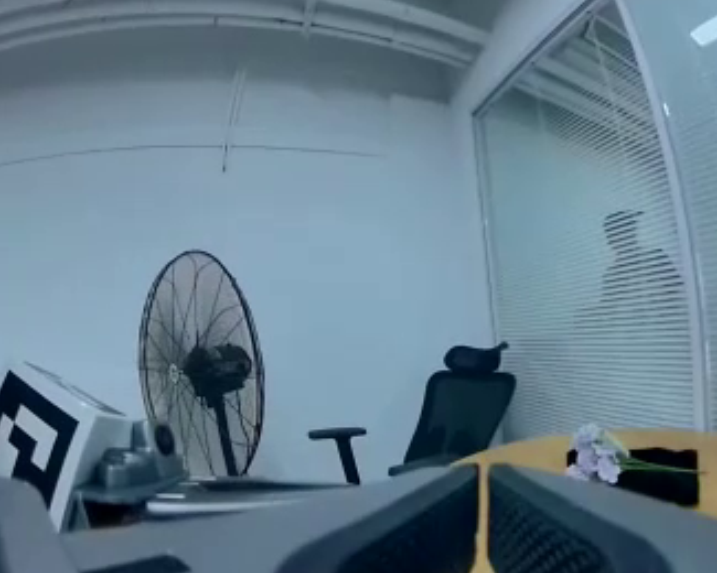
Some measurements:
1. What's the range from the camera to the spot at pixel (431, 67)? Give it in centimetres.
214.8 cm
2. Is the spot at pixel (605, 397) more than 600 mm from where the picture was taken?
Yes
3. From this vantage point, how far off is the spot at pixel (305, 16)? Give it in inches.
61.9 in
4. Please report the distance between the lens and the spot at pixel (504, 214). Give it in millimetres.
1581 mm
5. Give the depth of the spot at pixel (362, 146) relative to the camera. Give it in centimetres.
194.8 cm
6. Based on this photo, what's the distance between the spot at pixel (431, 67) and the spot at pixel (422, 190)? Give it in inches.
41.5 in
